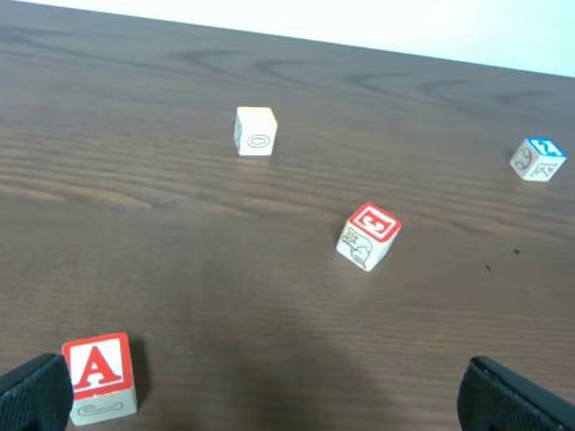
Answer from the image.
The block located at 373,226 left of the gripper? True or false?
False
How much reach is still needed along the approach axis to get level with the block located at 373,226?
7.5 inches
